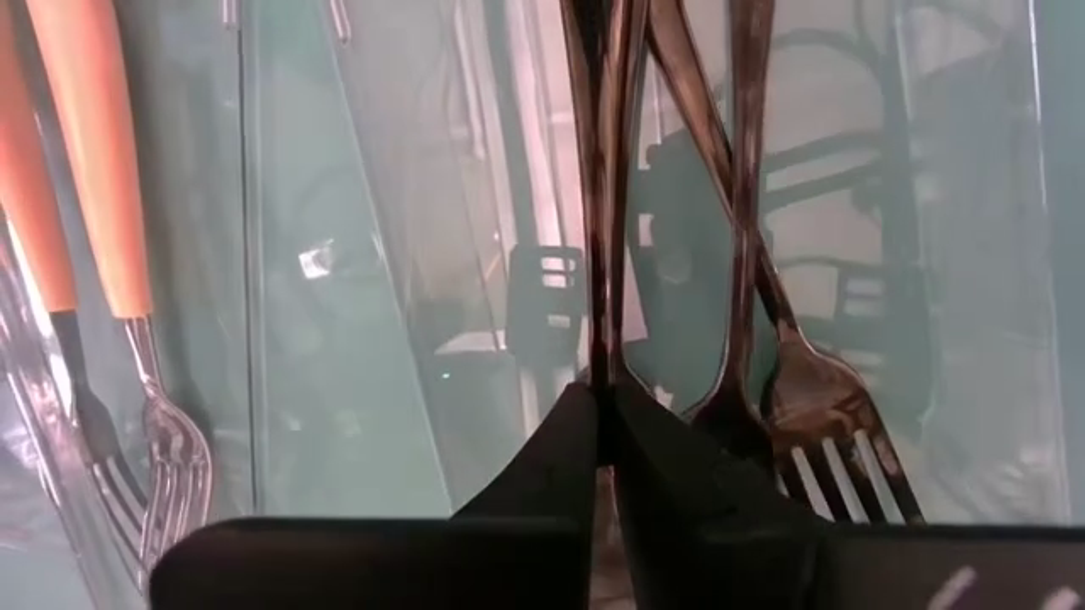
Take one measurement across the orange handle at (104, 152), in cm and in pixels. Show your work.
True size ≈ 1.7 cm
Opposite edges: (70, 162), (134, 145)
Apparent size = √((134 - 70)² + (162 - 145)²) = 66 px
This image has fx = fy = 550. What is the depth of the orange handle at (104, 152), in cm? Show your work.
Distance from the camera = focal length · true size / apparent size = 550 · 1.7 / 66 = 14.2 cm
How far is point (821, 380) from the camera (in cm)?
12.4
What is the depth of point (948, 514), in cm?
12.6
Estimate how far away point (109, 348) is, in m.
0.17
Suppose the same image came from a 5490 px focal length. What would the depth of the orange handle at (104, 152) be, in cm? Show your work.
Distance from the camera = focal length · true size / apparent size = 5490 · 1.7 / 66 = 141.4 cm
